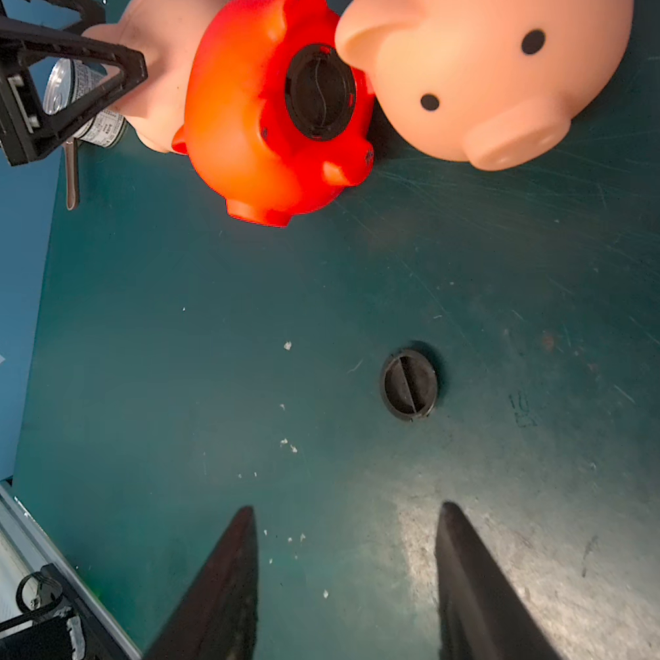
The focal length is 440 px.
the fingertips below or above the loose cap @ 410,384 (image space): below
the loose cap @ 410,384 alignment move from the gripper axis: right by 4 cm and down by 6 cm
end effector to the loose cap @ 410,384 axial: 13 cm
